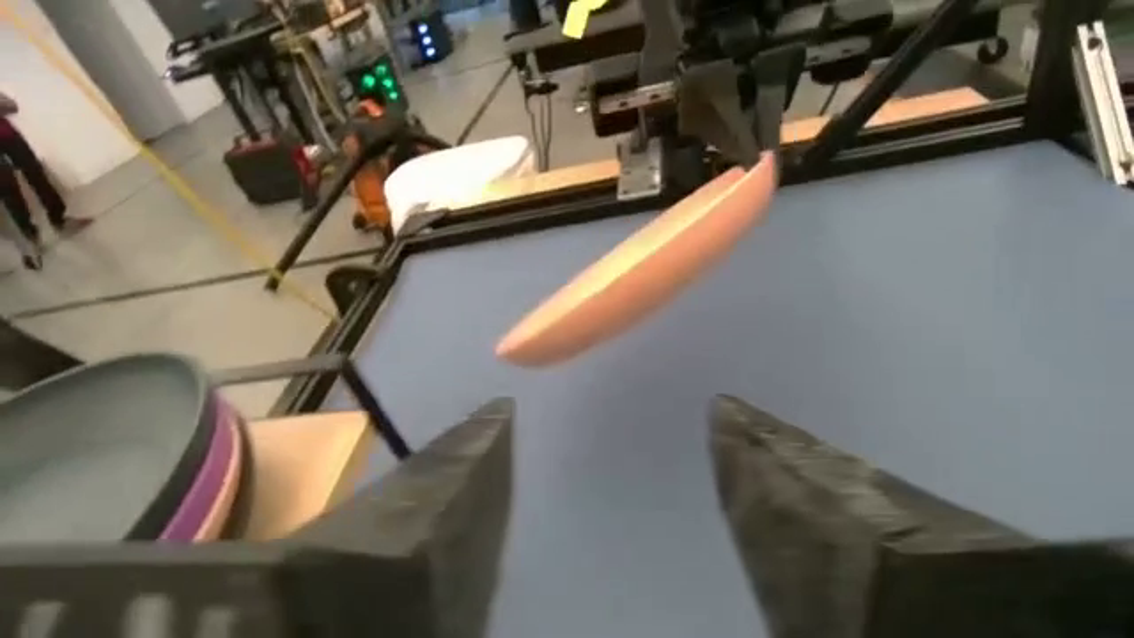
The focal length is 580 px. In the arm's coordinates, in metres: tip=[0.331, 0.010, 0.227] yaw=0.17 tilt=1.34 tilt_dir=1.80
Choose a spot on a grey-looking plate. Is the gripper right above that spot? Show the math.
Grey-looking plate: pixel (107, 442)
Going straight down, the gripper lands: below the picture
Offset right in the picture ≈ -0.233 m
Offset up in the picture ≈ 0.098 m
Picture right, in the arm's axes = (cos(yaw), sin(yaw)) = (cos(0.17), sin(0.17)) = (0.986, 0.169)
Picture up, in the arm's axes = (-sin(yaw), cos(yaw)) = (-0.169, 0.986)
Move = offset right × picture right + offset up × picture up = -0.233 × (0.986, 0.169) + 0.098 × (-0.169, 0.986) = (-0.246, 0.057) m
Target = tip + move = (0.331, 0.010) + (-0.246, 0.057) = (0.085, 0.067) m
Distance to move = √((-0.246)² + 0.057²) = 0.253 m
Lined up (within 0.02 m)? 0.253 ≥ 0.02, so no
